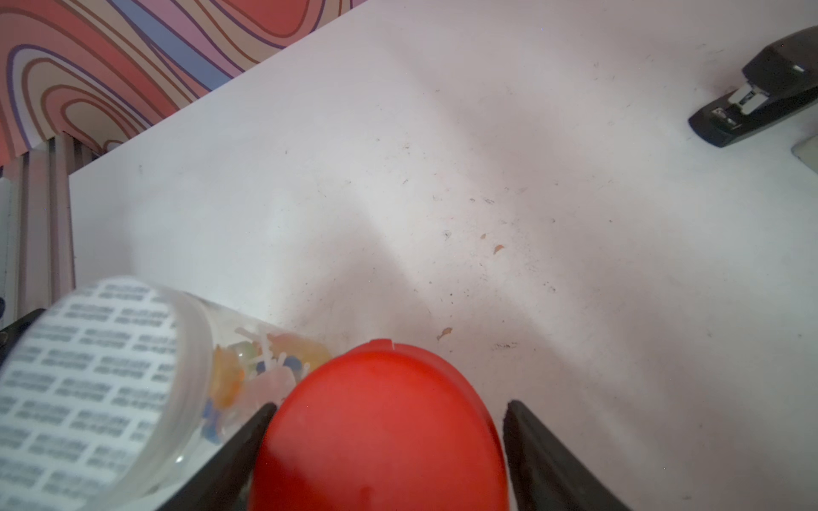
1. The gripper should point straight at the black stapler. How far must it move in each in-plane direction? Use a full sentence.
The end effector points straight at the black stapler after shifting 8.3 in right and 3.0 in up.
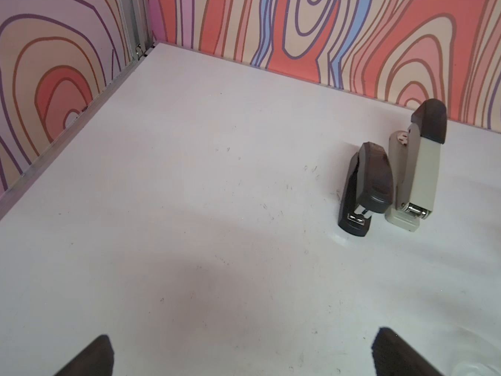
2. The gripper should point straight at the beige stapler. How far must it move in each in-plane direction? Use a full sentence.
The end effector points straight at the beige stapler after shifting 8.0 in right and 0.8 in up.
